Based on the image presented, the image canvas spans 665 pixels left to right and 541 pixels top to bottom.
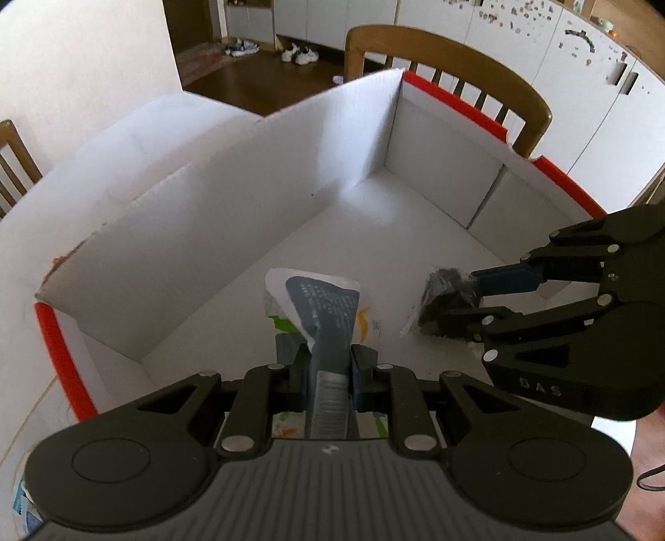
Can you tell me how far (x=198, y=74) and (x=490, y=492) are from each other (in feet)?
7.89

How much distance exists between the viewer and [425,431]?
0.06 meters

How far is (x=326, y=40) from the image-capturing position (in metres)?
1.39

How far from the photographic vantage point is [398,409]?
75 mm

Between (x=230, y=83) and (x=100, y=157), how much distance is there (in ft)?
5.70

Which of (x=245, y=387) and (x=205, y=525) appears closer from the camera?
(x=205, y=525)

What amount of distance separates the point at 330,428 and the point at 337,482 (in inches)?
2.15

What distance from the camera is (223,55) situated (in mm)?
1803

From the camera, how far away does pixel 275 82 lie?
156.2 centimetres

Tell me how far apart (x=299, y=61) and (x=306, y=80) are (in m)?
0.24

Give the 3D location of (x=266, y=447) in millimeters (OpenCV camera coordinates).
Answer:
(-13, 35, 60)

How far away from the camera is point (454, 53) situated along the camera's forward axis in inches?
15.94

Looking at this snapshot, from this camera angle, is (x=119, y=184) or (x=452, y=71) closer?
(x=119, y=184)

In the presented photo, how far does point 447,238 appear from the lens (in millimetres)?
223

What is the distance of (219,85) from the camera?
62.04 inches

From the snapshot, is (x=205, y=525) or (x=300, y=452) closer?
(x=205, y=525)

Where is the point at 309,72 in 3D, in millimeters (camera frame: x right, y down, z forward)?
(-110, -1342, 1632)

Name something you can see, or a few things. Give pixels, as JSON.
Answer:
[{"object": "large white cardboard box", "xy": [249, 233]}]
